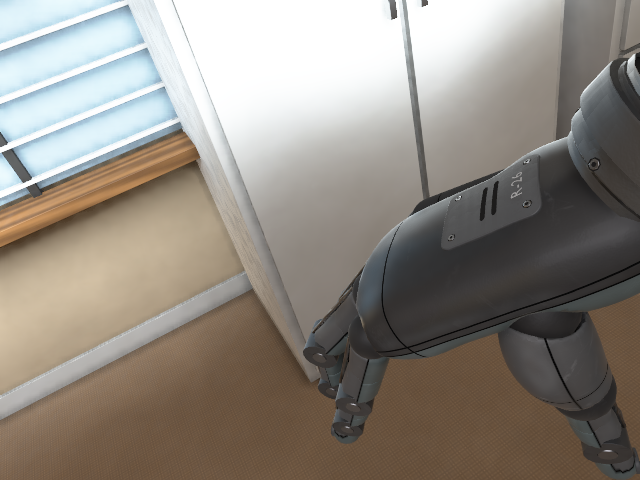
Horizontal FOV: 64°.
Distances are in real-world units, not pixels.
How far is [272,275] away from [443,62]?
2.250ft

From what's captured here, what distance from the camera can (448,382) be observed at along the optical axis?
1540 mm

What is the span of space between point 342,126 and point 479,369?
85.7cm

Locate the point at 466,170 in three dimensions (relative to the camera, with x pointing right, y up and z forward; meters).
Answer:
(0.419, 0.199, 1.467)

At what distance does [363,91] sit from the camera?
1186 millimetres

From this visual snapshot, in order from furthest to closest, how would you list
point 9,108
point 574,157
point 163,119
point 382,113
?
point 163,119 → point 9,108 → point 382,113 → point 574,157

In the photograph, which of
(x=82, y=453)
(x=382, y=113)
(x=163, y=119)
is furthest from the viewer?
(x=82, y=453)

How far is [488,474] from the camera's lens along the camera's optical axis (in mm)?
1313

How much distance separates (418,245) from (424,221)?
1.5 cm

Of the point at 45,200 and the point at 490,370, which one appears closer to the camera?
the point at 45,200

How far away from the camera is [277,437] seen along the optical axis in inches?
60.29

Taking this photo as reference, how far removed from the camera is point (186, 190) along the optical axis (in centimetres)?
174.0

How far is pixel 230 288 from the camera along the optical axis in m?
2.011

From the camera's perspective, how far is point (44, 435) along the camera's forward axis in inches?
68.47

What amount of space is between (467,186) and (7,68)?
140.9 centimetres

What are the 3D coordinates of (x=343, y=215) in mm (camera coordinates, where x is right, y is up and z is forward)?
(62, 64, 1343)

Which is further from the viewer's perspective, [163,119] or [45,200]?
[163,119]

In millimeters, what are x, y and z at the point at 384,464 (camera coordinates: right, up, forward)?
(175, -611, 1395)

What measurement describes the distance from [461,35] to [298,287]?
0.756 meters

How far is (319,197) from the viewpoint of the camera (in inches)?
50.36

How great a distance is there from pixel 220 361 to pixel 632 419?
1258 mm

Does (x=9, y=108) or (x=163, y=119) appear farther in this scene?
(x=163, y=119)

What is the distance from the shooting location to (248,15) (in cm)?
98.8
